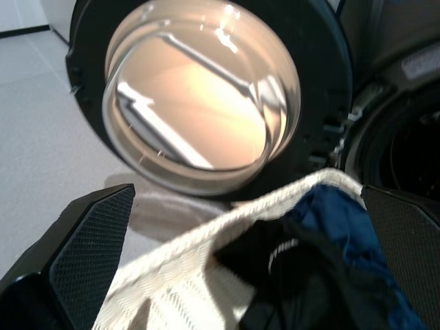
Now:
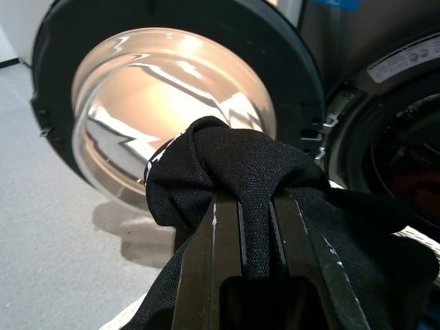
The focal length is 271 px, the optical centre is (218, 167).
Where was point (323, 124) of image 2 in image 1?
[348, 116]
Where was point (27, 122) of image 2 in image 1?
[51, 87]
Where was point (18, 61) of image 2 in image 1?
[49, 28]
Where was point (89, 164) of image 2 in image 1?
[115, 127]
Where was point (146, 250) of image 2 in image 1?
[152, 224]
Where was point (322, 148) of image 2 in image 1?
[342, 141]
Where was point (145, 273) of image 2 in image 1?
[149, 245]
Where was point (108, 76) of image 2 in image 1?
[146, 38]
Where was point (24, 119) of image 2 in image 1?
[48, 85]
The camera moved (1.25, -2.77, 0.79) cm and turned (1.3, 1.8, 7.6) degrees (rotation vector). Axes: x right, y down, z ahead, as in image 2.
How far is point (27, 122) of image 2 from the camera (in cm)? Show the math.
In image 1: (51, 87)
Lens distortion: small
Corrected for the turn = (51, 87) rotated by (-1.3, -1.8, -7.6) degrees = (31, 116)
Disparity in y = 116 - 122 = -6 px, too small to triangulate
Estimated depth ≈ 113.5 cm
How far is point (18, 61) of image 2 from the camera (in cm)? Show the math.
In image 1: (49, 28)
Lens distortion: small
Corrected for the turn = (49, 28) rotated by (-1.3, -1.8, -7.6) degrees = (22, 57)
Disparity in x = 22 - 18 = 4 px, too small to triangulate
Estimated depth ≈ 148.2 cm
